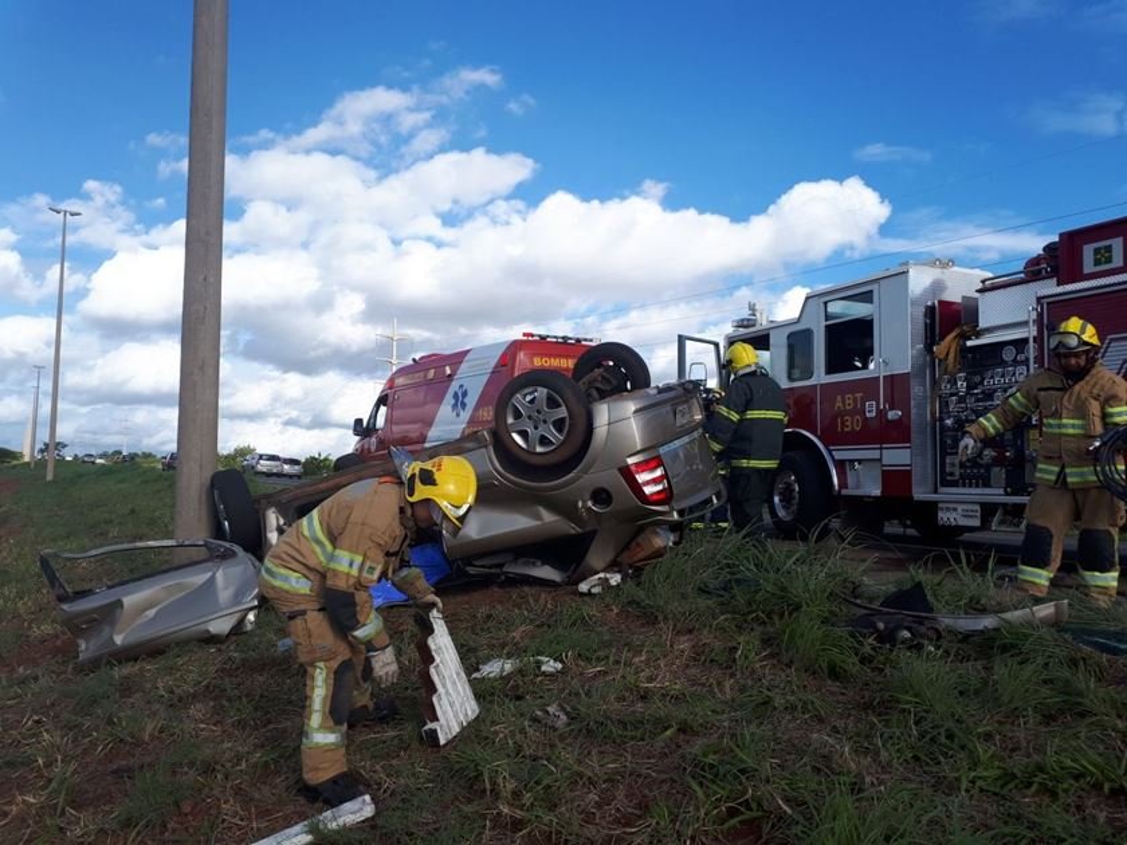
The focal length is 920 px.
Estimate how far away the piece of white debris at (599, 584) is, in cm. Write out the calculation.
Opposite edges: (578, 592), (621, 574)
Actual span ≈ 26.3 cm
Span in the image = √((621 − 578)² + (592 − 574)²) = 47 px
Distance from the camera = focal length × actual span ÷ span in the image = 920 × 26.3 ÷ 47 = 514.8 cm
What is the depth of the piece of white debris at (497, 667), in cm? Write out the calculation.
Opposite edges: (472, 672), (516, 669)
Actual span ≈ 19.6 cm
Span in the image = √((516 − 472)² + (672 − 669)²) = 44 px
Distance from the camera = focal length × actual span ÷ span in the image = 920 × 19.6 ÷ 44 = 409.8 cm
